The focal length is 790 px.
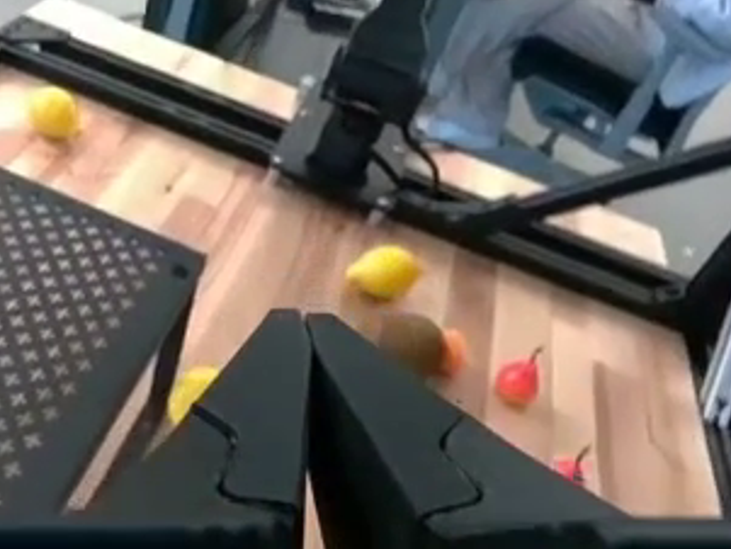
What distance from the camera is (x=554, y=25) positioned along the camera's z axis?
85.60 inches

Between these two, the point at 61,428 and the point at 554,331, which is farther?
the point at 554,331

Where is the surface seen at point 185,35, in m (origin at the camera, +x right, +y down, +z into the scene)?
(-0.449, -0.598, 1.893)

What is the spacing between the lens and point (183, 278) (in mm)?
425

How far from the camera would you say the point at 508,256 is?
0.791 m

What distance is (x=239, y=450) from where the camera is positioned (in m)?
0.068

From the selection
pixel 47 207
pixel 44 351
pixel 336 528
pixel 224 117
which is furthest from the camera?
pixel 224 117

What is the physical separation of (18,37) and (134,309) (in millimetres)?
521

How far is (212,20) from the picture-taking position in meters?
2.083

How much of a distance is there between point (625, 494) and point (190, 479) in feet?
1.997

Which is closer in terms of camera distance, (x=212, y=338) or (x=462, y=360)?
(x=212, y=338)

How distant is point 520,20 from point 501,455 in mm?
2249

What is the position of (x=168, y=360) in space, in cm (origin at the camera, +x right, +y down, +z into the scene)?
(-12.6, 5.5, 49.3)

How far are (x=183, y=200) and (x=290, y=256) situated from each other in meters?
0.110

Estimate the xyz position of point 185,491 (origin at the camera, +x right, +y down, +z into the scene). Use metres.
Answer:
(-0.014, 0.017, 0.060)

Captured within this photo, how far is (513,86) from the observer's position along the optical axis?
230.8 cm

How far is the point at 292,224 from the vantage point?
0.726 metres

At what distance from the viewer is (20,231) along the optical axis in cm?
40.2

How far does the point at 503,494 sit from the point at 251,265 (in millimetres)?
608

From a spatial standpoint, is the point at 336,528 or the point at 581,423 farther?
the point at 581,423

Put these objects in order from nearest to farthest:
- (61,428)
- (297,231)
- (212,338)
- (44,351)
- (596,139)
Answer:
(61,428) → (44,351) → (212,338) → (297,231) → (596,139)

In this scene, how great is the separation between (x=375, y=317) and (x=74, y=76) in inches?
15.52

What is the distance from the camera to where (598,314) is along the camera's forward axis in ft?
2.580
